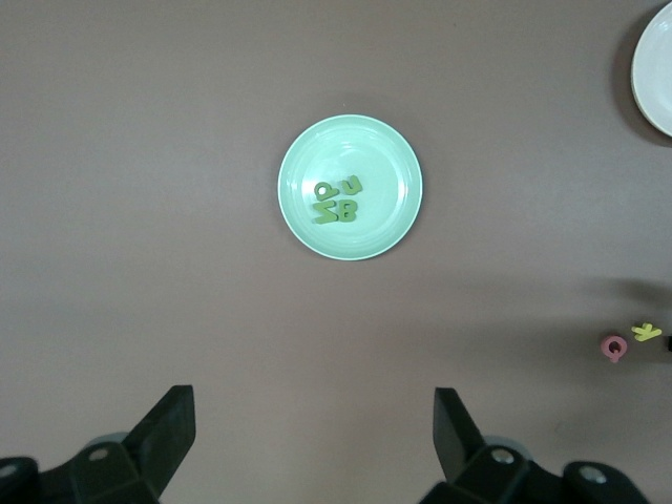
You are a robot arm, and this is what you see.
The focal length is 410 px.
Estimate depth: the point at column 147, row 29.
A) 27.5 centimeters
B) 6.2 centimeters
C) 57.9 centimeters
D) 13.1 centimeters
C)
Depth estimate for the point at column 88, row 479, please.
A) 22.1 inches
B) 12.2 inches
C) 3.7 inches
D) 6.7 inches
C)
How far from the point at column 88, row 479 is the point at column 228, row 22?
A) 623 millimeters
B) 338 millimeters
A)
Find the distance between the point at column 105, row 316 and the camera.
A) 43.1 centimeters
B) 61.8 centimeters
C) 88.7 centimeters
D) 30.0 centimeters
B)
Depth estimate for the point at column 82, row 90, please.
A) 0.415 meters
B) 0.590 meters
B)
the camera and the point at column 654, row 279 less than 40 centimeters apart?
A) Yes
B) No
B)
